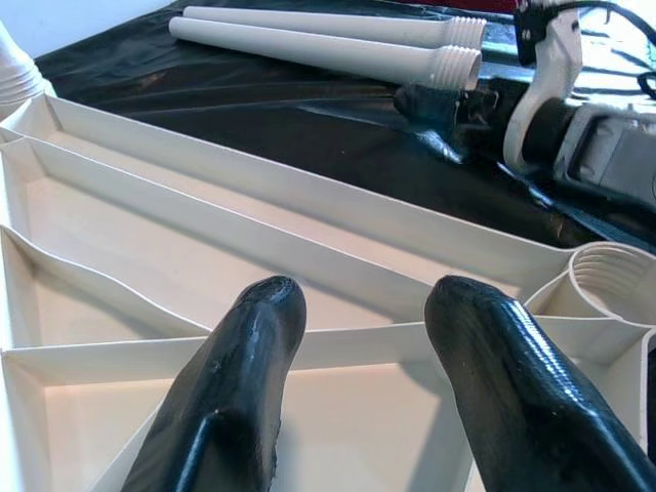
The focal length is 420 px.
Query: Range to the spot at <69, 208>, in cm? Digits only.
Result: 27.8
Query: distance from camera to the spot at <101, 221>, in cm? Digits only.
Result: 26.5
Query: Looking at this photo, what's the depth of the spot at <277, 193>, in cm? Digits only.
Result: 26.1
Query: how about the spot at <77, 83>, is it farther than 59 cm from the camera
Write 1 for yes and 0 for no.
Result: 0
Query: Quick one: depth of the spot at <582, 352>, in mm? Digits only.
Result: 172
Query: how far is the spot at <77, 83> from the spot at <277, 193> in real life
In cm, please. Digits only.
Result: 32.0
